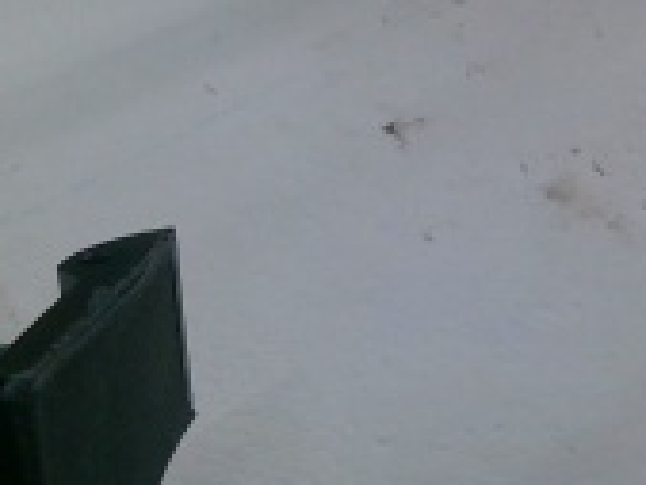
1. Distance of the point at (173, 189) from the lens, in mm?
226 millimeters
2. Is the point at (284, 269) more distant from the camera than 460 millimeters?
No
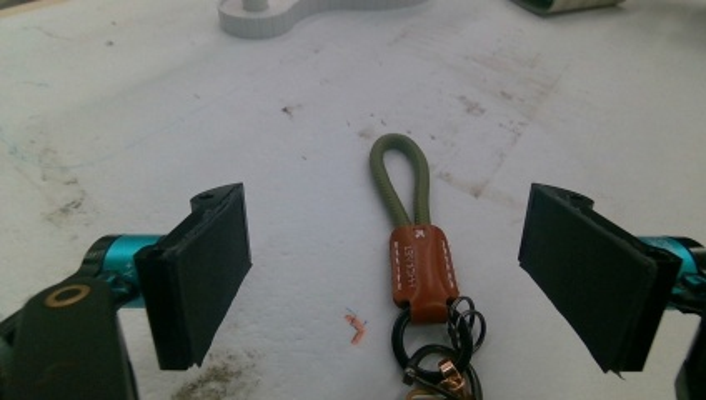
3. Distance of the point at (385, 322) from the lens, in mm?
136 millimeters
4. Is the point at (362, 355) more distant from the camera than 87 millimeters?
Yes
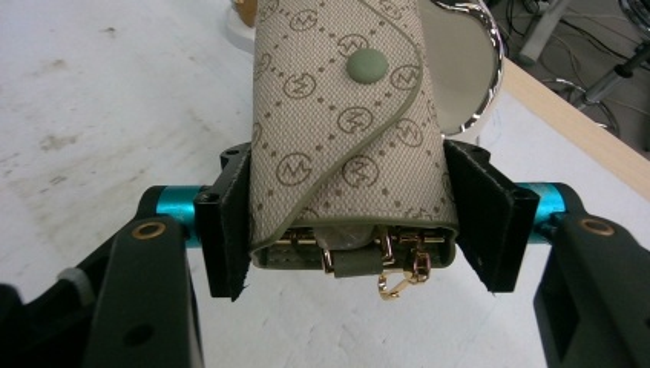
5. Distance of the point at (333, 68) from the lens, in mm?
101 millimeters
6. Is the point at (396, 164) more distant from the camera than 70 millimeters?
Yes
